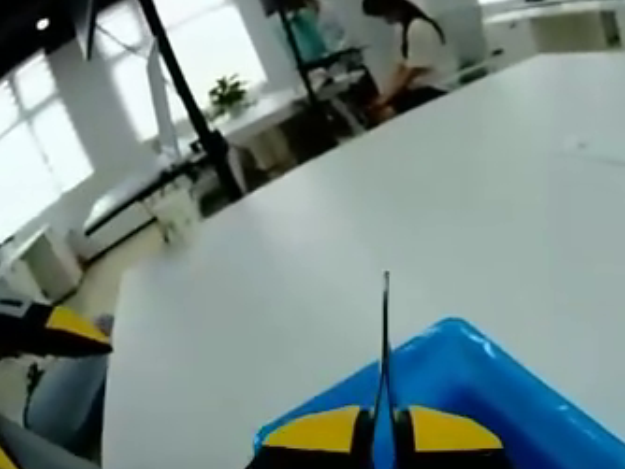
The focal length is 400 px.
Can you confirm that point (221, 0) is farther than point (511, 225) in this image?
Yes

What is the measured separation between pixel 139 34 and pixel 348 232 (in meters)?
4.31

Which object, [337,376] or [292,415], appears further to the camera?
[337,376]

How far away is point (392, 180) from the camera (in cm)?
52.1

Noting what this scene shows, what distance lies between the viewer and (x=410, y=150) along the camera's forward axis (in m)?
0.59

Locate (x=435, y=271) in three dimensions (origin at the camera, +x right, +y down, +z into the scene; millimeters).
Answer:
(101, 32, 314)

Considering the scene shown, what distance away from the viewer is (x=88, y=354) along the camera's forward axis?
0.678 ft

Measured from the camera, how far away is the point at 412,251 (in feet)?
1.17

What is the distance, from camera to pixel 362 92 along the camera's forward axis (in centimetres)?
225.6

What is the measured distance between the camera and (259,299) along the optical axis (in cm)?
39.7

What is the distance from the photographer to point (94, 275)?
11.494ft

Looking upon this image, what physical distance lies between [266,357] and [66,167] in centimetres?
442.9

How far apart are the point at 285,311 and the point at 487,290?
0.18m

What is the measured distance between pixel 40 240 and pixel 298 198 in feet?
11.92

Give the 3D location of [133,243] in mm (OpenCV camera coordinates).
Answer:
(-1873, 110, 3820)

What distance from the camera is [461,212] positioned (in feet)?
1.23

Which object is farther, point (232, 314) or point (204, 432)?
point (232, 314)

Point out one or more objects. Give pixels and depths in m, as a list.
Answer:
- container (562, 456): 0.123 m
